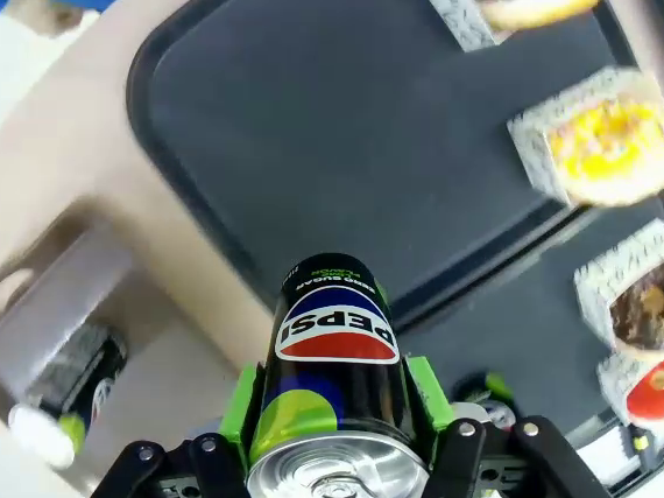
Query: I need to know which of point <451, 309> and the drink can at <336, 380> is farther from the camera.
1. the drink can at <336, 380>
2. point <451, 309>
Result: 2
Query: I need to know which of point <336, 98> and point <598, 350> is farther from the camera.
1. point <598, 350>
2. point <336, 98>
Result: 1
Query: What distance separates point <106, 168> from the camera?
1. 26.7 cm
2. 42.8 cm
3. 16.7 cm
4. 68.5 cm
Result: 1
Query: For this image, determine the depth of point <114, 69>.
1. 10.2 cm
2. 37.5 cm
3. 15.8 cm
4. 24.3 cm
Result: 4
Query: What is the distance between the camera and point <148, 102>?
1. 12.3 cm
2. 51.6 cm
3. 105.6 cm
4. 25.2 cm
Result: 4
Query: What's the distance between point <336, 98> and the drink can at <336, 380>?
1. 76.1 cm
2. 31.4 cm
3. 48.9 cm
4. 20.2 cm
Result: 4
Query: Where along the depth axis is point <574, 81>, counting from the camera?
1. 53.7 cm
2. 230.2 cm
3. 111.2 cm
4. 25.9 cm
Result: 4
